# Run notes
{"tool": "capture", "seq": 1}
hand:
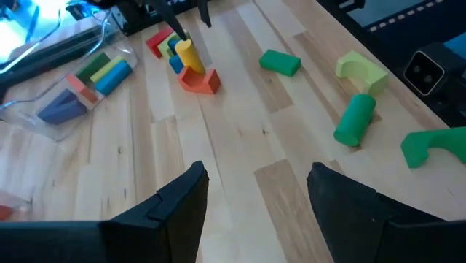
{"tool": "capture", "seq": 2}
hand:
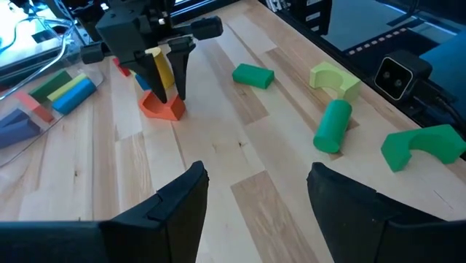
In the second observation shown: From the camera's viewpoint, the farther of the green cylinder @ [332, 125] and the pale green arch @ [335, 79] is the pale green arch.
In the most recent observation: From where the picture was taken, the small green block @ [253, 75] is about 36.2 centimeters away.
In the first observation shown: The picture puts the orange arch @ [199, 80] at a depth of 39.7 centimeters.
